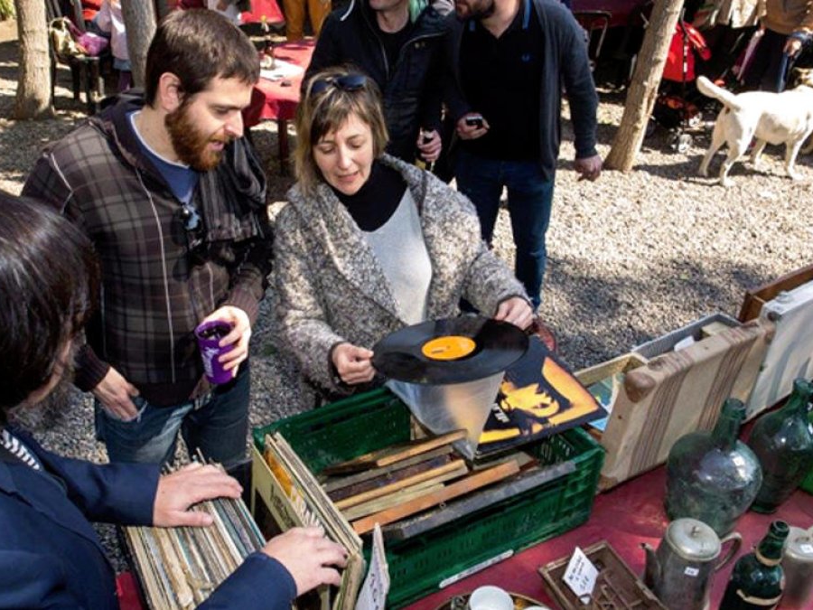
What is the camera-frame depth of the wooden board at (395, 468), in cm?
180.4
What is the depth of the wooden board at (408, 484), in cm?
175.7
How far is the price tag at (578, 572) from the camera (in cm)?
171.5
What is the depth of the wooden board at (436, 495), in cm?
170.9
